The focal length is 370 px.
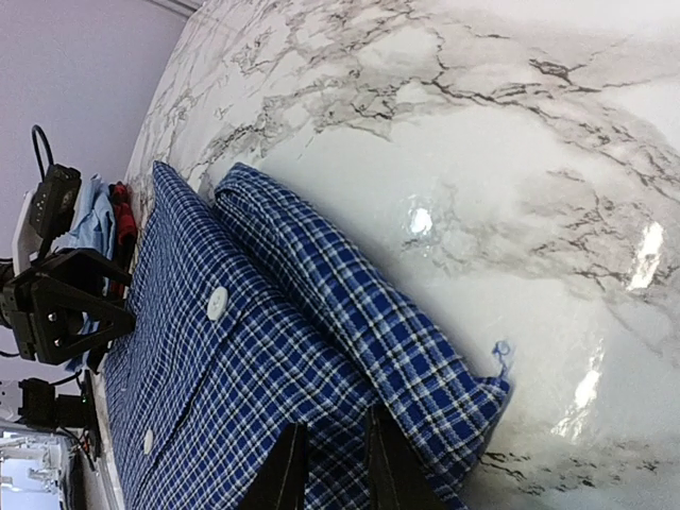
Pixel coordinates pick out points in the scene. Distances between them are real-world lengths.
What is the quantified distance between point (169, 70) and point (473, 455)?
658mm

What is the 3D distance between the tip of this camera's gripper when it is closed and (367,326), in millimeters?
34

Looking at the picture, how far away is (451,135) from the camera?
0.107 m

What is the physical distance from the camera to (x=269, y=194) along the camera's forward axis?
0.468 ft

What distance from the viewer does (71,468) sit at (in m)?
0.649

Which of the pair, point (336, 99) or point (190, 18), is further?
point (190, 18)

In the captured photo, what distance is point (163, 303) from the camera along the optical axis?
0.610ft

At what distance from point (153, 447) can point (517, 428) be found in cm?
17.9

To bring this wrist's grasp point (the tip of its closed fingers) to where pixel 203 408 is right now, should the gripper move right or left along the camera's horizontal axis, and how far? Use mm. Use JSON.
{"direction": "left", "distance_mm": 53}

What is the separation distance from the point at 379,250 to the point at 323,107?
80 mm

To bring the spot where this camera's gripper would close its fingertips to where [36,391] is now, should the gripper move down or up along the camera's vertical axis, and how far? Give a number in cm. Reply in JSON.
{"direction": "down", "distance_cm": 18.3}

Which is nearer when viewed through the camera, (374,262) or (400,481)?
(400,481)

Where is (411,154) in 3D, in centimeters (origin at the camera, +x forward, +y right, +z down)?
(11.7, 2.7, -3.3)

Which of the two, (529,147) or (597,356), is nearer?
(597,356)

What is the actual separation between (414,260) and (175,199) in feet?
0.479

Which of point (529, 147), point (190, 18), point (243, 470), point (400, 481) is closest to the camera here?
point (400, 481)

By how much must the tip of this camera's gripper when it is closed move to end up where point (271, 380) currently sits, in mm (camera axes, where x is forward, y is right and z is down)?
(15, -20, -12)

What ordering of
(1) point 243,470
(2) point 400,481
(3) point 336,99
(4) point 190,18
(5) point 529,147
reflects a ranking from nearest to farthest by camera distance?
(2) point 400,481
(5) point 529,147
(1) point 243,470
(3) point 336,99
(4) point 190,18

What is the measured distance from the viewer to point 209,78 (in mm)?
316

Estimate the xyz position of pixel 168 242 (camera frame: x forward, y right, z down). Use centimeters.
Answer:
(19.2, -9.2, -0.6)

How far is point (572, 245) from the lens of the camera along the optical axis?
0.074 m

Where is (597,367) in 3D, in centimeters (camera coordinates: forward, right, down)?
(6.4, 6.0, 2.6)

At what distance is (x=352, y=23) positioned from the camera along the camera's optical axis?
0.160 meters

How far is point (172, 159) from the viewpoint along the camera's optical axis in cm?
34.3

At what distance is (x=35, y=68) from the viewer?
1.532 ft

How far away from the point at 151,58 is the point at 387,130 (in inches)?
26.99

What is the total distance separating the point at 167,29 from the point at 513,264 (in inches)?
30.62
